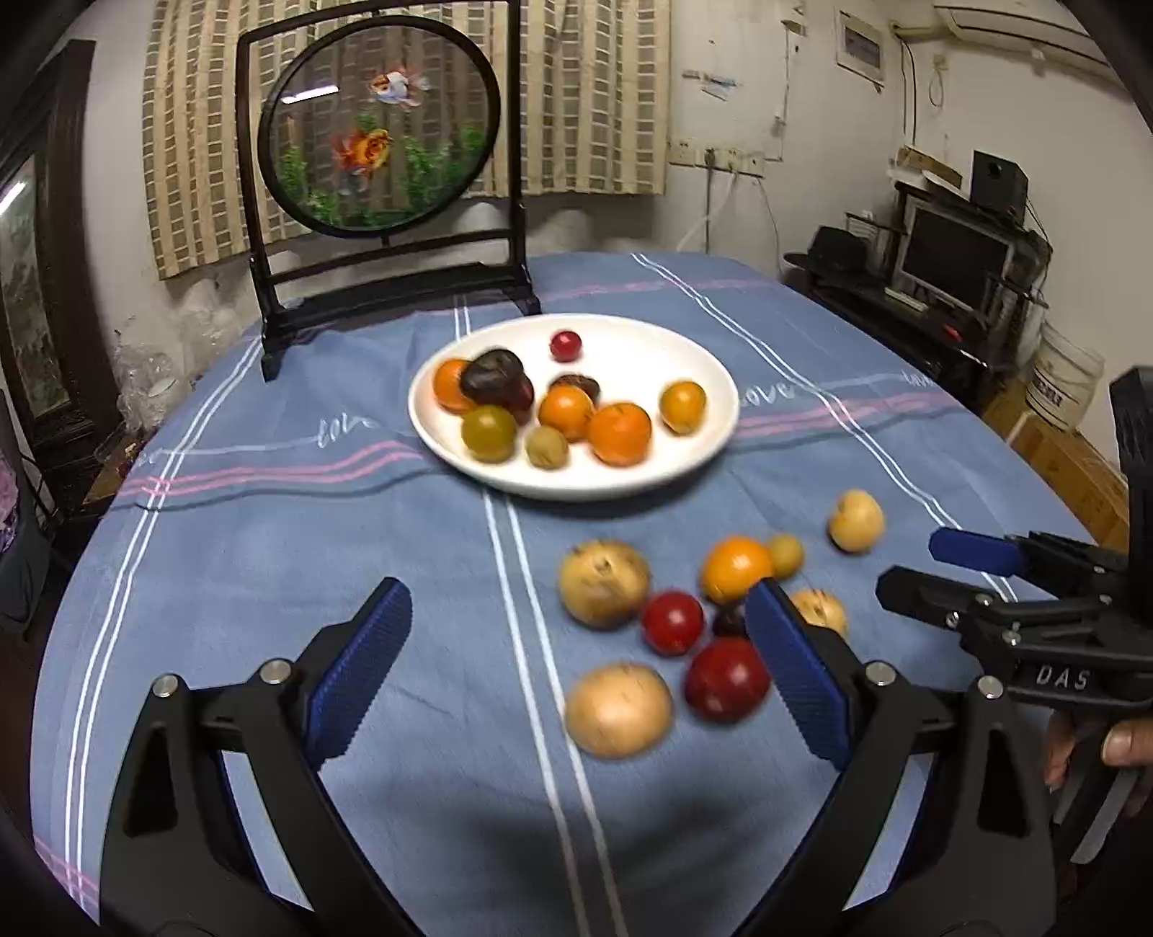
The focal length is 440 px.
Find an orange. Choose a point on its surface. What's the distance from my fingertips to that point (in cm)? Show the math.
Where the fingertips would meet: pixel (575, 572), depth ≈ 13.1 cm
Orange: pixel (622, 427), depth ≈ 28.5 cm
Ahead = object depth - fingertip depth = 28.5 - 13.1 = 15.4 cm
Right of the fingertips ≈ 3.0 cm
Down from the fingertips ≈ -5.4 cm
Straight-line distance = √(ahead² + right² + down²) = √(15.4² + 3.0² + (-5.4)²) = 16.6 cm
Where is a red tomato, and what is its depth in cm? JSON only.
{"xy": [674, 616], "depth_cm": 18.8}
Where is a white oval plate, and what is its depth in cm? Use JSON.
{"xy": [634, 359], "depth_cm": 41.4}
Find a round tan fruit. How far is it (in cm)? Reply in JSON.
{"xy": [618, 711], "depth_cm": 15.0}
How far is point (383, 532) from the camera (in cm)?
25.4
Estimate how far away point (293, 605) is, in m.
0.206
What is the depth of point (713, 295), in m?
0.565
